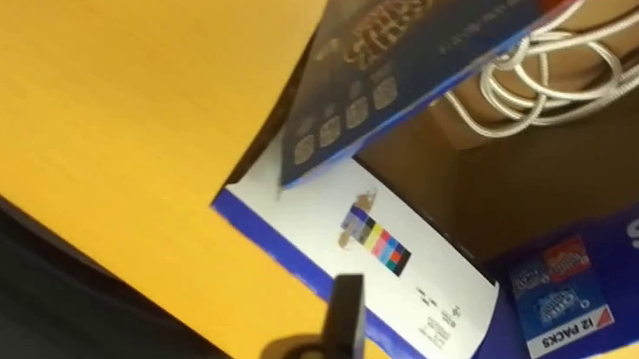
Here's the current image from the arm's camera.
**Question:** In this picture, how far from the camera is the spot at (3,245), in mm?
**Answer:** Roughly 708 millimeters

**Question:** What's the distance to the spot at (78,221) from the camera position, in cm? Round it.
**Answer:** Roughly 61 centimeters

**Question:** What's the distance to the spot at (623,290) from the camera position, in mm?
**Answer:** Roughly 290 millimeters

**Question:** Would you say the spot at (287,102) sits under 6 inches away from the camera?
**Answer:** No

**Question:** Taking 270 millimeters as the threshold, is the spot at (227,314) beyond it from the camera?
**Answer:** Yes

